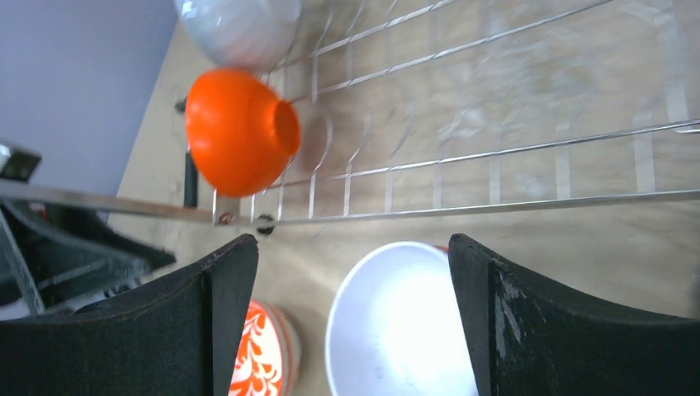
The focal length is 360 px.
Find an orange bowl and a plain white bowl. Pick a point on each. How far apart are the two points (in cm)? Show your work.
Orange bowl: pixel (241, 123), depth ~ 27.1 cm
Plain white bowl: pixel (241, 30), depth ~ 29.9 cm
Difference across the image ~ 8.5 cm
Depth difference = 29.9 - 27.1 = 2.8 cm
Straight-line distance = sqrt(difference across the image**2 + depth difference**2) = sqrt(8.5**2 + 2.8**2) = 8.9 cm
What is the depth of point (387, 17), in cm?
35.2
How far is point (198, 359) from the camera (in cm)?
9.3
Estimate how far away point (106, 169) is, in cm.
64.5
